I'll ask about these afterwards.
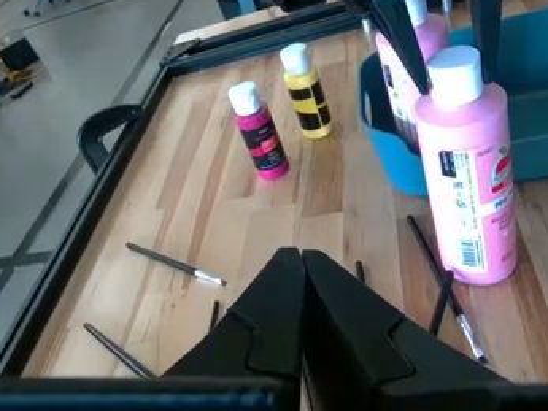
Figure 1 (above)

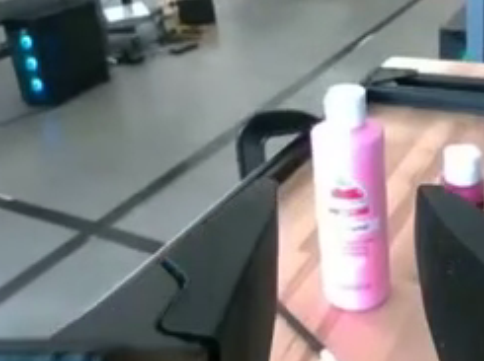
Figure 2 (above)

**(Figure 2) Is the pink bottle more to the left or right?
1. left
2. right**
2.

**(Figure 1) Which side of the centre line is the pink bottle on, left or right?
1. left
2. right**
2.

